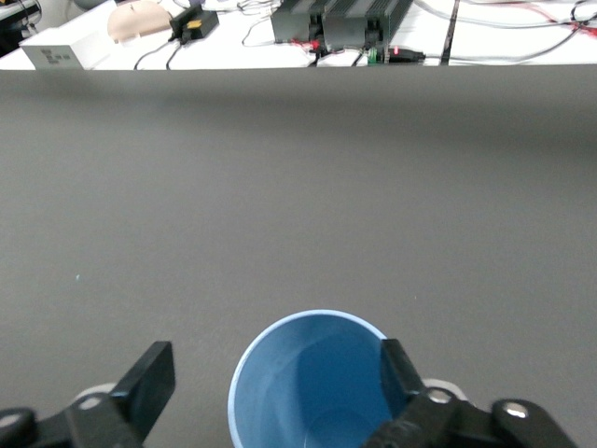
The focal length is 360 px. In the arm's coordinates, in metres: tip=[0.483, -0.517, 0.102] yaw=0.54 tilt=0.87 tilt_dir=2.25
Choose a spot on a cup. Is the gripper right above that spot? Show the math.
Cup: at (313, 383)
Going straight down, the gripper lands at: (308, 419)
Error right in the image ≈ 0.008 m
Error up in the image ≈ 0.013 m
Image right, in the arm's axes = (cos(yaw), sin(yaw)) = (cos(0.54), sin(0.54)) = (0.858, 0.514)
Image up, in the arm's axes = (-sin(yaw), cos(yaw)) = (-0.514, 0.858)
Move = error right × image right + error up × image up = 0.008 × (0.858, 0.514) + 0.013 × (-0.514, 0.858) = (0.000, 0.015) m
Target = tip + move = (0.483, -0.517) + (0.000, 0.015) = (0.483, -0.502) m
Distance to move = √(0.000² + 0.015²) = 0.015 m
Lined up (within 0.02 m)? 0.015 < 0.02, so yes
